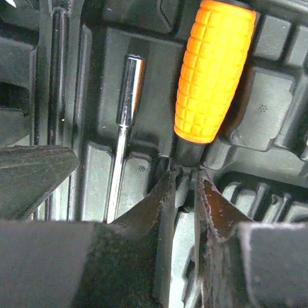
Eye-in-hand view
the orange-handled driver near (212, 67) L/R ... right
